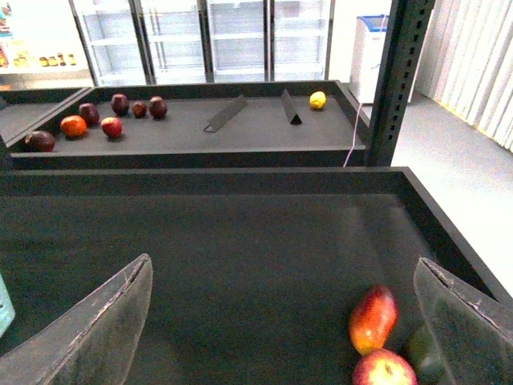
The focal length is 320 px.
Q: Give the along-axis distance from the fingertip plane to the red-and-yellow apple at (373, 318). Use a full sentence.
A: Ignoring sideways offset, the red-and-yellow apple at (373, 318) is ahead of the fingertips along the approach axis by 0.244 m.
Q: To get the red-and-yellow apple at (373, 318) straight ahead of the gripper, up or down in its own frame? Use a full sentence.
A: To aim directly at the red-and-yellow apple at (373, 318), the end effector must shift, in its own frame, down.
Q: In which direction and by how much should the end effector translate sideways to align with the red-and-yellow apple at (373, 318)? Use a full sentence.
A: Centering the tool tip on the red-and-yellow apple at (373, 318) calls for a sideways translation of 0.166 m to the right.
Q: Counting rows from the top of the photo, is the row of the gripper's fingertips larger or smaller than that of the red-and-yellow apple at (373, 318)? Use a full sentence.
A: The row number is smaller for the gripper's fingertips.
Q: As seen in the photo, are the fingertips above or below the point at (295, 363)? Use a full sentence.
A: The fingertips appear above the point at (295, 363) in the photo.
